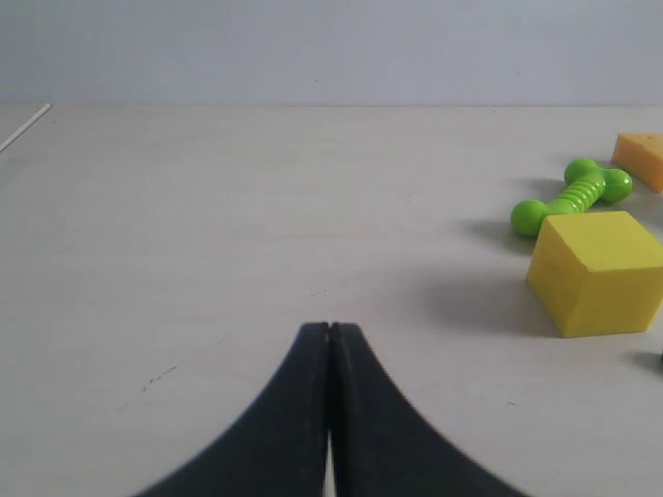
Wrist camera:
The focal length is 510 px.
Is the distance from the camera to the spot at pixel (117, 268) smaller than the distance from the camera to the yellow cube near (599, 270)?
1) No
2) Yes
1
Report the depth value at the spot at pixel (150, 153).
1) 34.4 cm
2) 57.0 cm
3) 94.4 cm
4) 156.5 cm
2
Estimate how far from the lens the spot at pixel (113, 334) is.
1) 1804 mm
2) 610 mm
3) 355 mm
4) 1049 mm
3
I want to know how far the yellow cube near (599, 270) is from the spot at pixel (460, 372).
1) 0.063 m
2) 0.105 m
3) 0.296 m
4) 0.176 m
2
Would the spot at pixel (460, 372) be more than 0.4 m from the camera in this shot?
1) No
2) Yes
1
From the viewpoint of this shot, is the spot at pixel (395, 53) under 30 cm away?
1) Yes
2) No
2
